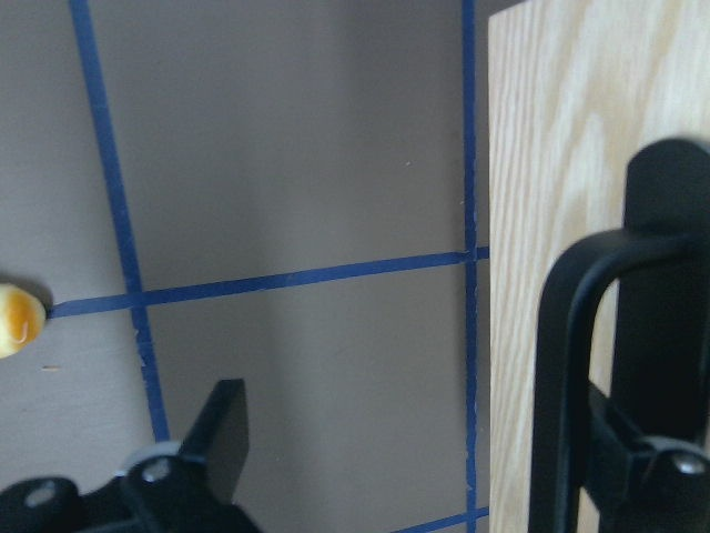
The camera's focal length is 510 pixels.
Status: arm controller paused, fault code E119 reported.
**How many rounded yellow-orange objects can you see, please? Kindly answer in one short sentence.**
There is one rounded yellow-orange object.

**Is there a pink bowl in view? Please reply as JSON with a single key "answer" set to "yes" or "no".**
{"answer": "no"}

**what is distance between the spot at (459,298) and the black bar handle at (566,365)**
about 12.1 inches

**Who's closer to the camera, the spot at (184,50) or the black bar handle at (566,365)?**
the black bar handle at (566,365)

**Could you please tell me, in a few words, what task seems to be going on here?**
Grasping a black handle

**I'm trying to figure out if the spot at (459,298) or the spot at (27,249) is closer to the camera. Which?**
the spot at (27,249)

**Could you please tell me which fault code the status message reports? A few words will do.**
Fault code E119

